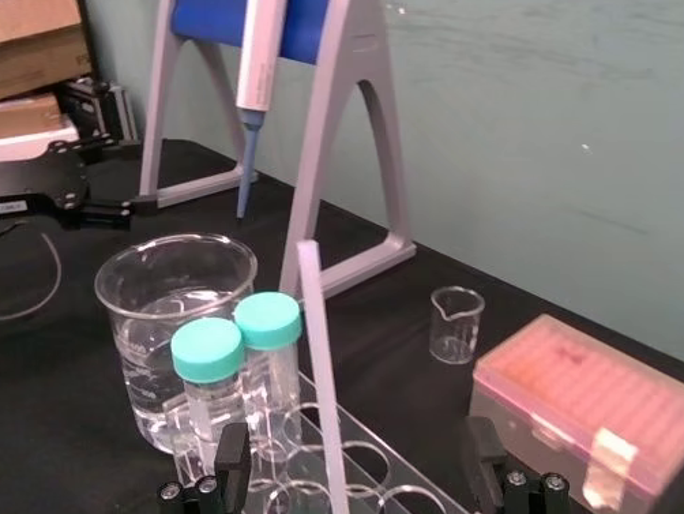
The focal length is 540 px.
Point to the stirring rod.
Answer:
(322, 394)

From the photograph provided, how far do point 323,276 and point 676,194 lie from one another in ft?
1.429

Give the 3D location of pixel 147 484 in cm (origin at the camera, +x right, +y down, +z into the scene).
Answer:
(-11.9, 14.0, 32.6)

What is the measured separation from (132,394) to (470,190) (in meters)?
0.638

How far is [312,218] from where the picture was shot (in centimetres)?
44.7

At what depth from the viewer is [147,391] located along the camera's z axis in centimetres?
31.4

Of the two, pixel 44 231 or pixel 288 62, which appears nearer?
pixel 44 231

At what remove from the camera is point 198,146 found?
860 mm

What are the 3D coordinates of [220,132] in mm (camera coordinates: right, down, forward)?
(-319, -324, 1389)

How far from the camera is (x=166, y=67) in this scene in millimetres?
595

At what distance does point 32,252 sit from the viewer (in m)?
0.559

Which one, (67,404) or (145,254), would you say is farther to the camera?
(67,404)

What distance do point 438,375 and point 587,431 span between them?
133 mm

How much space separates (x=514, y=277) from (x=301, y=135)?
0.503 m

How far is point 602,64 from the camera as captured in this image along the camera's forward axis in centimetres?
63.7

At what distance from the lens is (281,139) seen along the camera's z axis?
113.7cm

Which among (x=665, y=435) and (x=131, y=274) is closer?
(x=665, y=435)

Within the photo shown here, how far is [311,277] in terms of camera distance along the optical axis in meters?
0.181
